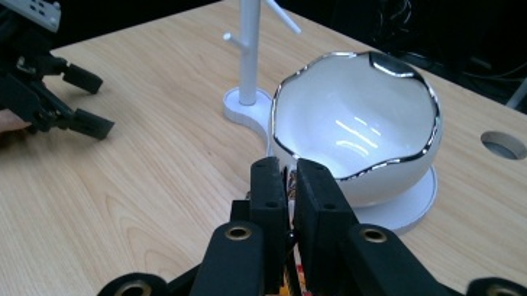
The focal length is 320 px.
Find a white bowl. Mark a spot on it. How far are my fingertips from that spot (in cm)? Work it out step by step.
Where the fingertips would meet: pixel (286, 192), depth ≈ 11.2 cm
White bowl: pixel (356, 113), depth ≈ 31.3 cm
Ahead = object depth - fingertip depth = 31.3 - 11.2 = 20.1 cm
Right of the fingertips ≈ 8.6 cm
Down from the fingertips ≈ -6.6 cm
Distance = sqrt(ahead^2 + right^2 + down^2) = sqrt(20.1^2 + 8.6^2 + (-6.6)^2) = 22.8 cm
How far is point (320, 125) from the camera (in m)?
0.315
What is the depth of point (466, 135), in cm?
37.2
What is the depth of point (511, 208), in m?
0.302
